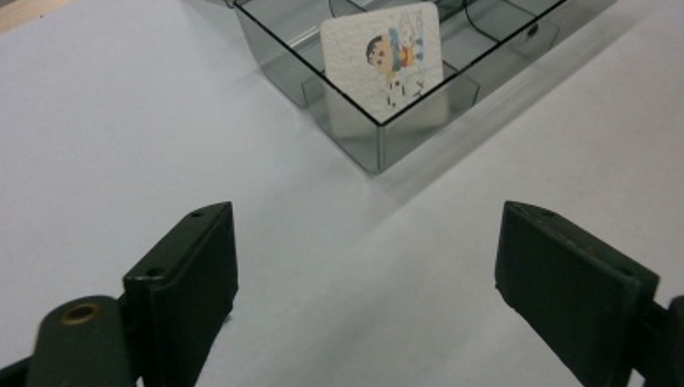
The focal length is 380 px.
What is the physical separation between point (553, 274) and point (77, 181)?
0.769 feet

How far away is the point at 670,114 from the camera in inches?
7.74

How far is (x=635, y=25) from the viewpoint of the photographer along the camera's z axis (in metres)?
0.232

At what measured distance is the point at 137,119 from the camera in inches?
9.11

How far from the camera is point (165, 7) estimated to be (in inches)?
11.51

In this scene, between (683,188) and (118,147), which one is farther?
(118,147)

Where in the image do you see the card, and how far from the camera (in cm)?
(385, 58), 18.9 cm

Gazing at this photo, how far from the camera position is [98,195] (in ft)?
0.669

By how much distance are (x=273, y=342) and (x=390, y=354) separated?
0.158ft

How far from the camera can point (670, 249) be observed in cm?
16.1

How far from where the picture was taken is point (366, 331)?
6.12 inches

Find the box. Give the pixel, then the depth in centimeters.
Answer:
(350,137), 18.3 centimeters

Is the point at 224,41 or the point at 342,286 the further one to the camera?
the point at 224,41

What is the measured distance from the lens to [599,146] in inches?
7.51

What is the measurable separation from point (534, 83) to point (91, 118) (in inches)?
10.53

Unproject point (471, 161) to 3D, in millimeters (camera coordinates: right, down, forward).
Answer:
(65, -16, 193)

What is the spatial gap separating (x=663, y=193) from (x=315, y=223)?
161 mm

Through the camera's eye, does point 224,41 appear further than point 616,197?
Yes

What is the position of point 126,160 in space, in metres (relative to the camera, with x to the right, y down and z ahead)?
(-0.123, -0.019, 0.215)
